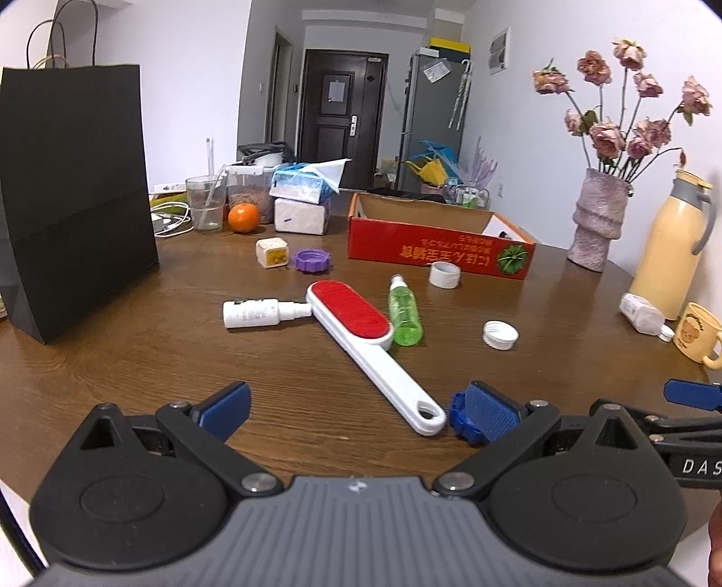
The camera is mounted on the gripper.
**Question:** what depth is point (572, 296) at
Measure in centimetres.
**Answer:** Approx. 53 cm

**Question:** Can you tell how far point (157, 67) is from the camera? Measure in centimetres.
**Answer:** Approx. 210 cm

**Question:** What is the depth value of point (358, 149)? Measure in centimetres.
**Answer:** Approx. 455 cm

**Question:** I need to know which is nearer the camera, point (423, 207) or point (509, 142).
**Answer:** Point (423, 207)

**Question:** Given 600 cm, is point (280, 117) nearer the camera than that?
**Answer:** Yes

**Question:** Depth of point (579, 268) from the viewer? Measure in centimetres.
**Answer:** Approx. 69 cm

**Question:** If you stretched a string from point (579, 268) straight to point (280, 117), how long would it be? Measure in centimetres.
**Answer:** Approx. 395 cm

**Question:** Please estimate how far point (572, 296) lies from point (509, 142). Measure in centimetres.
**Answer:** Approx. 170 cm

